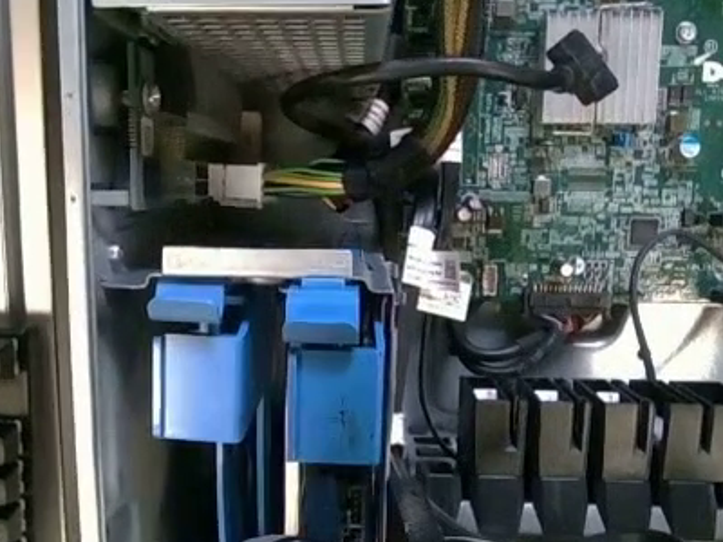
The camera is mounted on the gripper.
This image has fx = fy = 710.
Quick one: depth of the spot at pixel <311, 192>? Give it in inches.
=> ~9.0 inches
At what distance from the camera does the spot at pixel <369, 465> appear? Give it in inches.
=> ~6.7 inches
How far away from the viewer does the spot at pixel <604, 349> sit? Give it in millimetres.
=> ~317 millimetres
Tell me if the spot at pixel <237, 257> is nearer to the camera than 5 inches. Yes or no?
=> no
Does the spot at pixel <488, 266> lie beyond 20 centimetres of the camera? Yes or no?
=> yes
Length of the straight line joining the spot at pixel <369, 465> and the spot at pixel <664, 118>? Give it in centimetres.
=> ~20.6 centimetres
